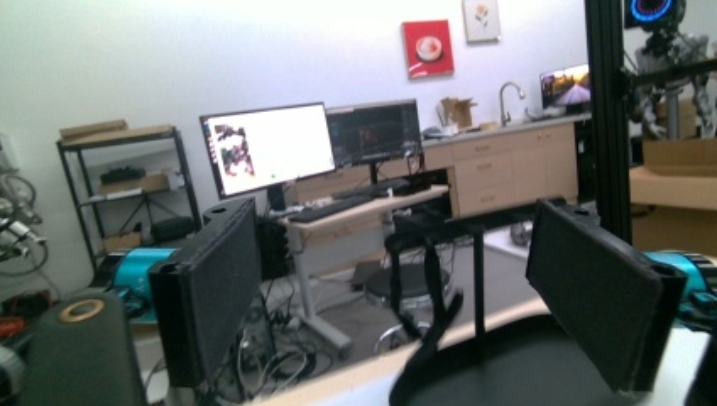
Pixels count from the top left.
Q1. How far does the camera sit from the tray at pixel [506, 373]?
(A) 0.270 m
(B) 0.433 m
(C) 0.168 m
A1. B

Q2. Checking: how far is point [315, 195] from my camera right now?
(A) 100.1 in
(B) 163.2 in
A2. A

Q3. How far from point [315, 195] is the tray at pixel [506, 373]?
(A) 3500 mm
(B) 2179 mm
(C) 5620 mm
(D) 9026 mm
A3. B

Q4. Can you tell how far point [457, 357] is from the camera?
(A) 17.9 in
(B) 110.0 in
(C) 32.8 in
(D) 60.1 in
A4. A

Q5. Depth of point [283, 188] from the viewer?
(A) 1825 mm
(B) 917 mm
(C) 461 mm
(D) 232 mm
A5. A

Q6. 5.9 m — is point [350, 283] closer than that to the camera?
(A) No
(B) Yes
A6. B

